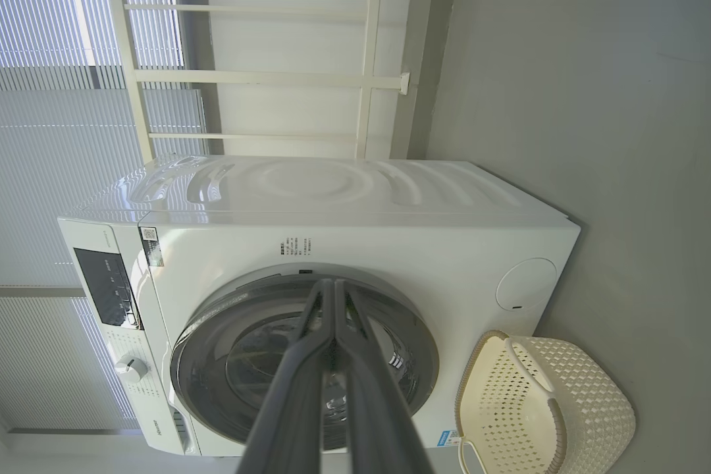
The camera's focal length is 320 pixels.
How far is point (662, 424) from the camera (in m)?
0.39
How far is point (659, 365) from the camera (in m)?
0.39
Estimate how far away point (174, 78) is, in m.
1.03
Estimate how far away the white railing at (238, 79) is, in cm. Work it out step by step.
Real span ≈ 93.0 cm
Opposite edges: (125, 81), (409, 77)
Apparent span = √((409 - 125)² + (81 - 77)²) = 284 px
Depth = focal length · real span / apparent span = 320 · 93.0 / 284 = 104.8 cm
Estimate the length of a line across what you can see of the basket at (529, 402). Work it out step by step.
Real span ≈ 29.3 cm
Opposite edges: (456, 402), (628, 402)
Apparent span = 628 - 456 = 172 px
